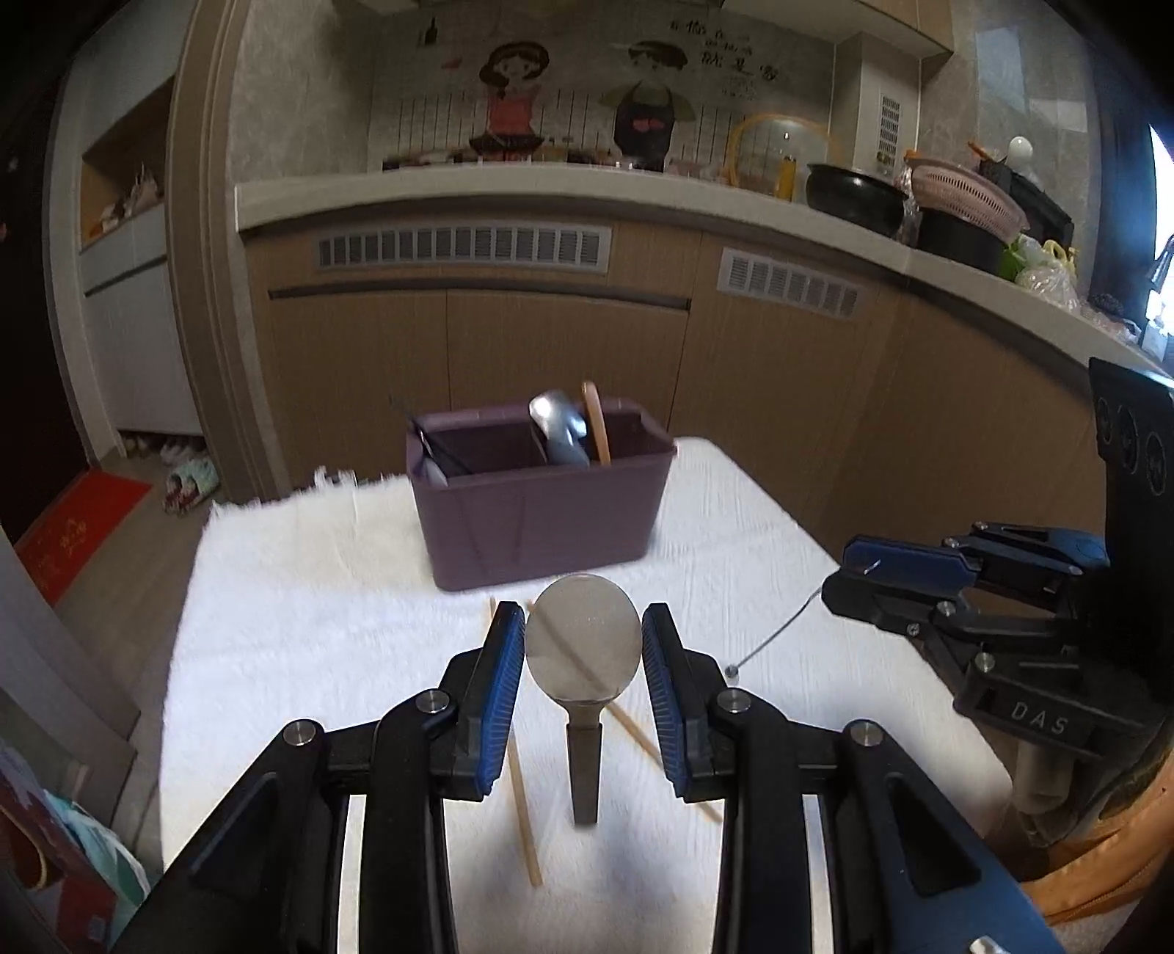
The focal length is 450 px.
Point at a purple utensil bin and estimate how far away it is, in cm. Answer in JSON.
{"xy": [523, 518], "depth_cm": 30.7}
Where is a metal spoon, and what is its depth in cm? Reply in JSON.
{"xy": [585, 624], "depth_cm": 11.9}
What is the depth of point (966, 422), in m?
0.521
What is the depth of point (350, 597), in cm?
31.3
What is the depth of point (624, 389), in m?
0.844
